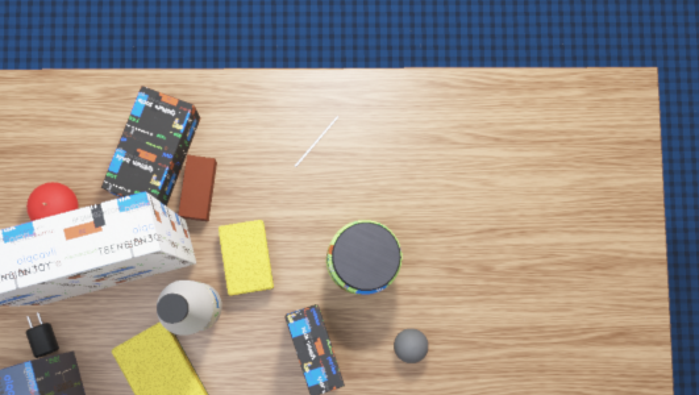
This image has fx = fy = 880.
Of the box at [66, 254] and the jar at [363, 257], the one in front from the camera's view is the box.
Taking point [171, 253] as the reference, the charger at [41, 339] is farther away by 168 millimetres.
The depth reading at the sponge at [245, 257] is 1063 millimetres.
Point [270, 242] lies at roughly 1103 millimetres from the camera.
